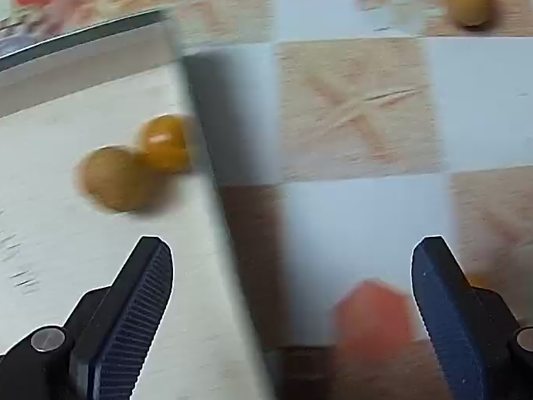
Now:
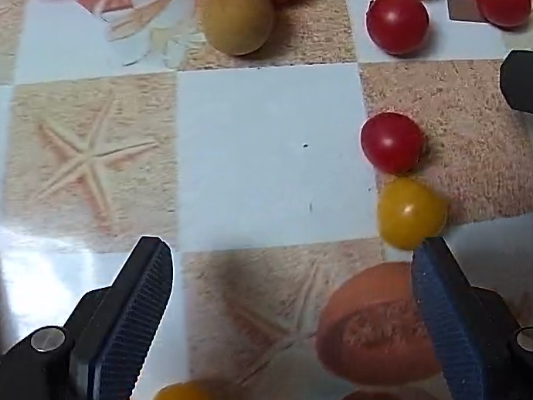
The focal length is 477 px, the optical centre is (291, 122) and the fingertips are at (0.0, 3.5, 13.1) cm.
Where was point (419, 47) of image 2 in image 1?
out of view
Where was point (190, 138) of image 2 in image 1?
[441, 87]
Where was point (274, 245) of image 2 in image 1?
[512, 166]
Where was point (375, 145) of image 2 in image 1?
out of view
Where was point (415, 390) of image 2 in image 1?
out of view
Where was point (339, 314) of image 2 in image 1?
out of view
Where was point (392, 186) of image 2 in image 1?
out of view
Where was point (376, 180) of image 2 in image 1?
out of view
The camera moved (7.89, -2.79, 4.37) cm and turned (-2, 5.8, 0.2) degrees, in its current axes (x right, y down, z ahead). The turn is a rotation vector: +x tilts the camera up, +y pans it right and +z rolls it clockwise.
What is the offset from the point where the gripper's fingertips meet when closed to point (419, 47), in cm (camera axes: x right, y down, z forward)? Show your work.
Same point in image 1: out of view, so can't triangulate
Depth ≈ 18.1 cm
Right of the camera ≈ 5.0 cm
Down from the camera ≈ -2.9 cm
Offset = (right, down, depth) − fingertips = (5.0, -2.9, 18.1) − (0.0, 3.5, 13.1) = (5.0, -6.4, 5.0) cm
Between the fingers? no
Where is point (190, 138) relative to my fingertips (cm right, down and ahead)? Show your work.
Same point in image 1: (441, 87)
Lens distortion: small
Without the rotation = (441, 87) rotated by (2, -5.8, -0.2) degrees = (390, 71)
Shift in x = 390 − 190 = 200 px
Pixels from centre = 390 − 291 = 99 px
Depth = (focal length × move right − pixels from centre × move ahead) / shift = (477 × 7.89 − 99 × 4.37) / 200 = (3763.53 − 432.63) / 200 = 3330.9 / 200 = 16.7 cm
Right of the camera = (x − centre x) × depth / focal length = (190 − 291) × 16.7 / 477 = -3.5 cm
Down from the camera = (y − centre y) × depth / focal length = (138 − 122) × 16.7 / 477 = 0.6 cm
Offset = (right, down, depth) − fingertips = (-3.5, 0.6, 16.7) − (0.0, 3.5, 13.1) = (-3.5, -2.9, 3.6) cm
Between the fingers? no
